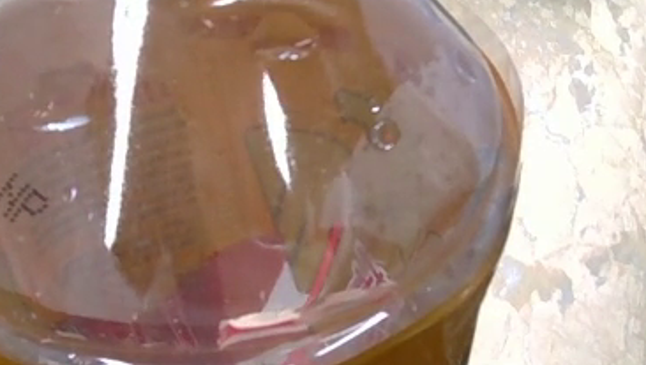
how far is pixel 13,148 from pixel 140,113 in real life
=> 1.1 centimeters
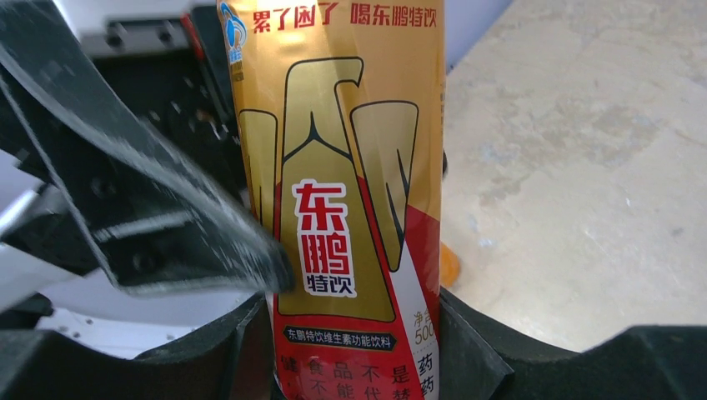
how far is pixel 179,155 from pixel 292,239 in real life
=> 4.5 centimeters
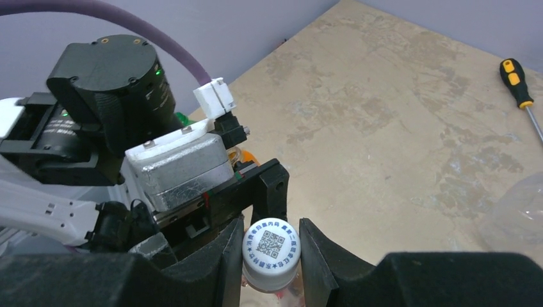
how far is pixel 437,138 from pixel 260,244 in real life
=> 47.9 centimeters
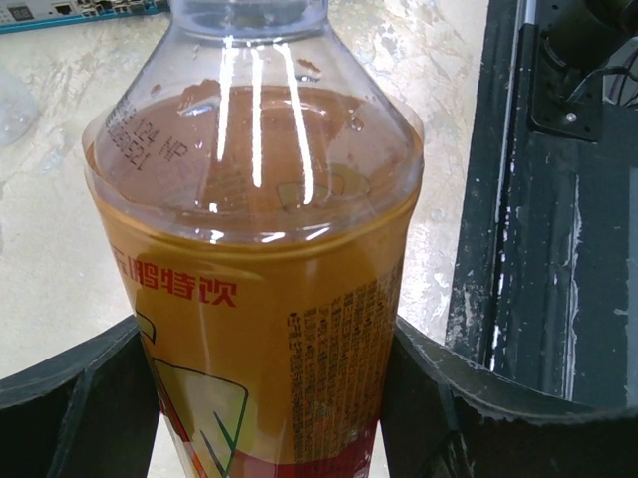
how far is pixel 25,387 from pixel 597,339 in real life
=> 41.3 centimeters
